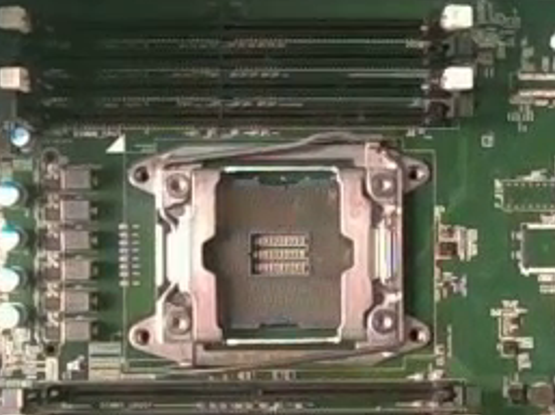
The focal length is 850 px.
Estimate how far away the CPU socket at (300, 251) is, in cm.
29.3
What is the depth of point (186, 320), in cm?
29.2
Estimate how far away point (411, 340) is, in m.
0.299
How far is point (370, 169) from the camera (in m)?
0.295
